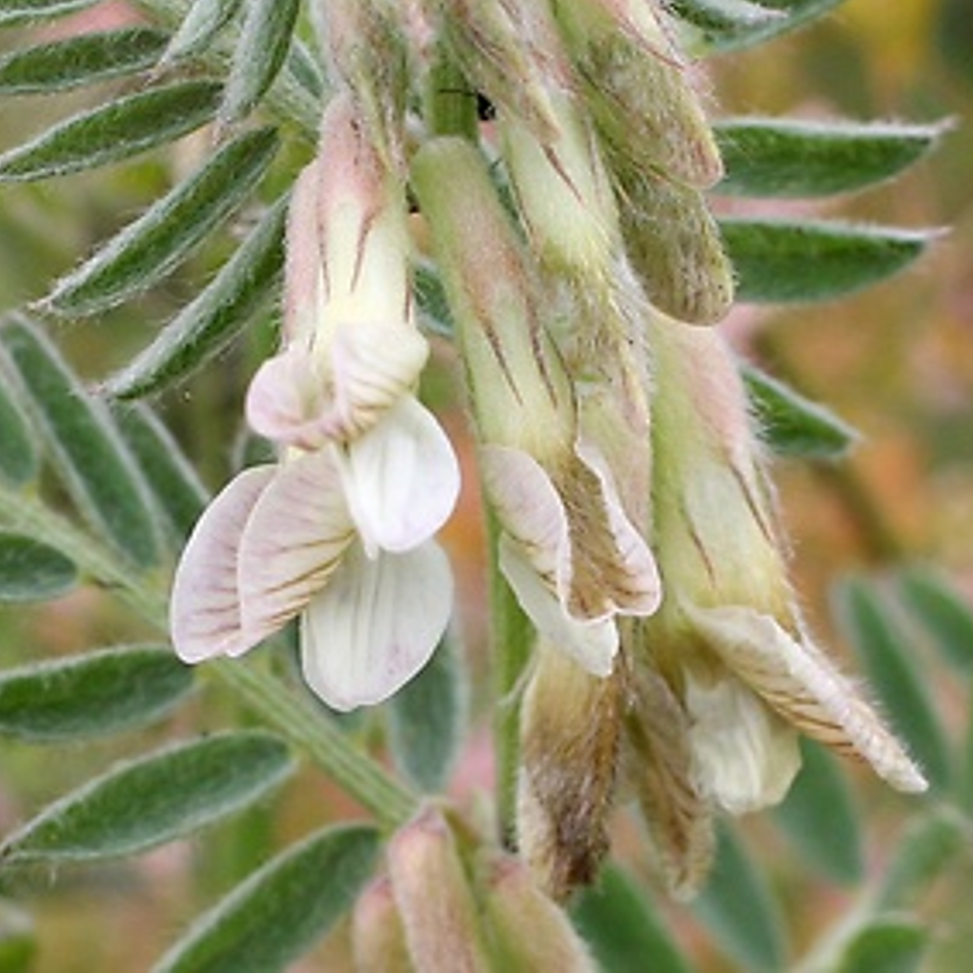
Distance from the flower petal at (806, 689) to the point at (720, 458)?
0.014 meters.
Distance from the green leaflet at (149, 802) to the flower cluster at (514, 208)?
0.034 meters.
Distance from the point at (1, 472) to the point at (534, 544)?
0.046 meters.
distance camera the flower cluster
0.181 meters.
If I'm looking through this camera, how far away is the green leaflet at (149, 802)?
0.191 meters.
